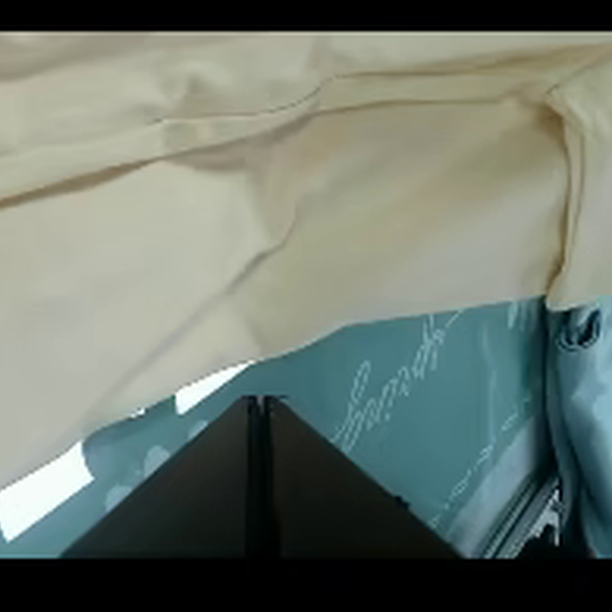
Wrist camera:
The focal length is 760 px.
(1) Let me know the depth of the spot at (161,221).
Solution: 23.8 cm
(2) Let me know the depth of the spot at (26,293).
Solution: 20.9 cm
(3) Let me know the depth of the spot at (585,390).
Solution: 51.4 cm
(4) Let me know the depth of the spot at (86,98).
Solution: 21.2 cm
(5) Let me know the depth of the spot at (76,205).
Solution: 22.0 cm
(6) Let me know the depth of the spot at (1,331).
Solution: 20.4 cm
